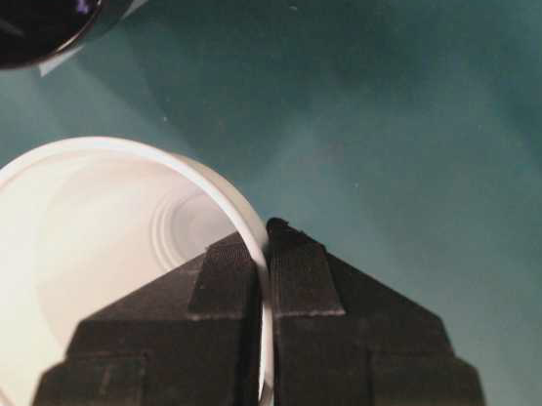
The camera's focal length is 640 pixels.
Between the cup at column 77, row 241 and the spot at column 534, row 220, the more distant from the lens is the spot at column 534, row 220.
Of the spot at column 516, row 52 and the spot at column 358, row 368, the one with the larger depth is the spot at column 516, row 52.
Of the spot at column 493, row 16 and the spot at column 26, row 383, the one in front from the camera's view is the spot at column 26, row 383.
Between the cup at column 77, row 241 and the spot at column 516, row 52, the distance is 164mm.
